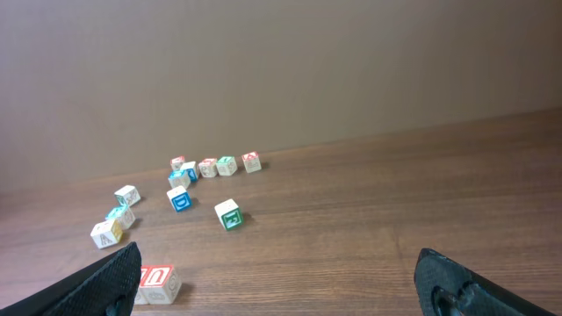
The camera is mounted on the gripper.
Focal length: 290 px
[INFO] fingers to the arch-letter cube near (106, 233) forward along the gripper's pointing direction: 0.275 m
[INFO] left/right shift for the arch-letter cube near (106, 233): left 0.268 m
